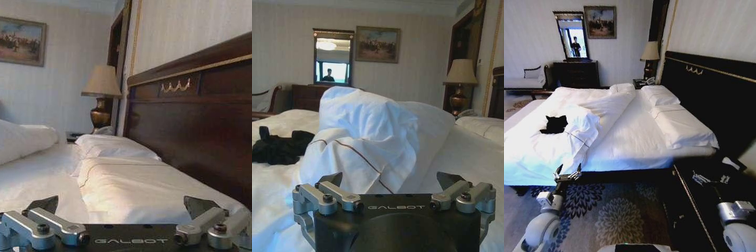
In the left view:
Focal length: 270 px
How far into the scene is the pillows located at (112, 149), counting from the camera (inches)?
58.6 inches.
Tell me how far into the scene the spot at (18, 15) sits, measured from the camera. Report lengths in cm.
368.8 centimeters.
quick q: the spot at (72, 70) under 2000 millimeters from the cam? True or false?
False.
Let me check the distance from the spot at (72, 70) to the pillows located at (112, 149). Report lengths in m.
2.717 meters.
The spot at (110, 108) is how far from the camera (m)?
2.889 meters.
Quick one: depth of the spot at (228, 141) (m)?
0.957 meters.
